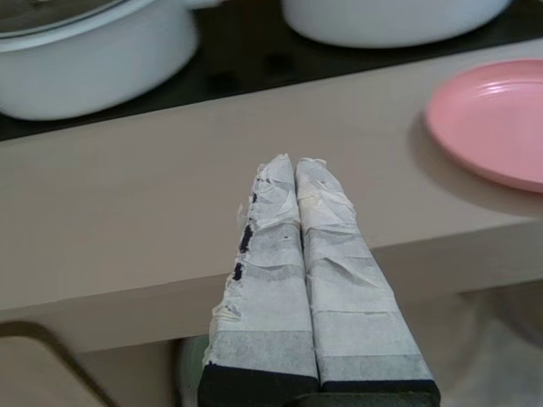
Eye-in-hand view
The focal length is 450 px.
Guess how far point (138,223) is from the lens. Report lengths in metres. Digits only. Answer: 0.411
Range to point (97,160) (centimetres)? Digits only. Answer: 49.4
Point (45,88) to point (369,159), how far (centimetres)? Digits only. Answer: 39.0
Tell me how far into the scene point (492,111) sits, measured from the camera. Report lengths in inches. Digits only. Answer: 17.8
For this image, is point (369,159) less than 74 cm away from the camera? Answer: yes
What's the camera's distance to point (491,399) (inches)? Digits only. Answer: 26.7
